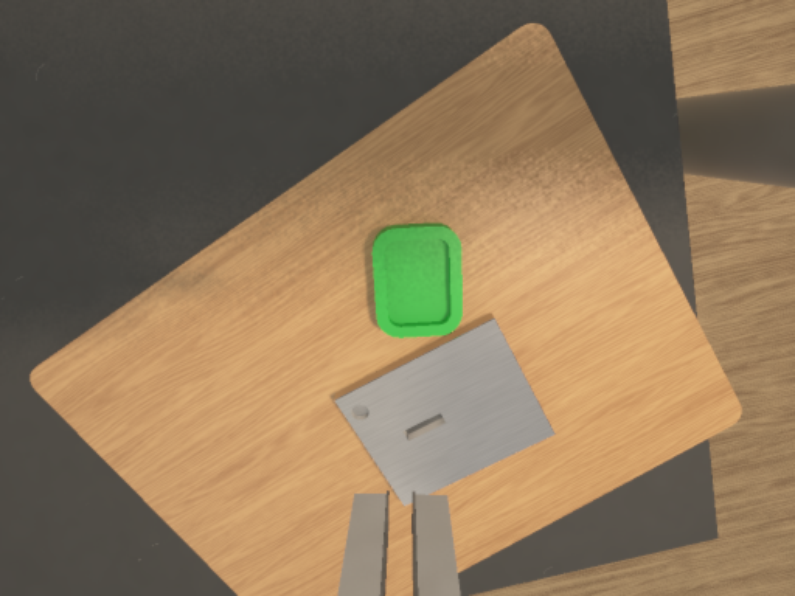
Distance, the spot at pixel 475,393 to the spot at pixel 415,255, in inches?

5

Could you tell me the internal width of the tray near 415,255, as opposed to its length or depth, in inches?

2

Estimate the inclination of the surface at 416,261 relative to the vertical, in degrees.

90

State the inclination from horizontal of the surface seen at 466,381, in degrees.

0

